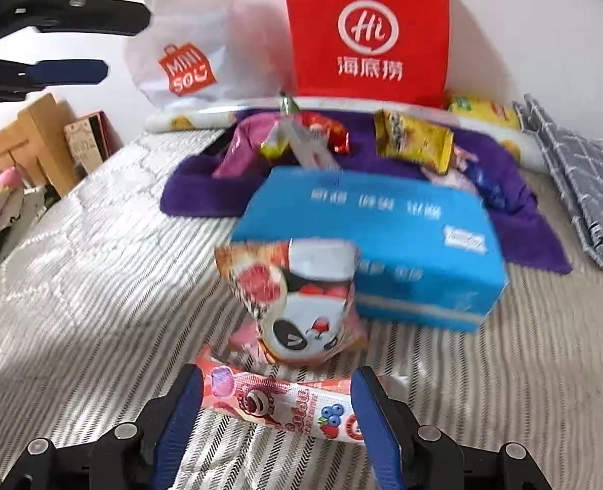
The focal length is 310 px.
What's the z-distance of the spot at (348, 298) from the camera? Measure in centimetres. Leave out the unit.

12.1

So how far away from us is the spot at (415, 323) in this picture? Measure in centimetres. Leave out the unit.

18.1

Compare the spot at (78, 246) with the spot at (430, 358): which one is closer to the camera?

spot at (430, 358)

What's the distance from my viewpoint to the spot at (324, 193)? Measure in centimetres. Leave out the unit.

18.9

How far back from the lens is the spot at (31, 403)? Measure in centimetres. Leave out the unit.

14.1

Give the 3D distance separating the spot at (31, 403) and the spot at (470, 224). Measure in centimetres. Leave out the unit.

32.4

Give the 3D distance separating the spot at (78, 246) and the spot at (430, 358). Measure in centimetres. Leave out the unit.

33.7

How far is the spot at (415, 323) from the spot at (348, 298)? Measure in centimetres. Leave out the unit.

8.4

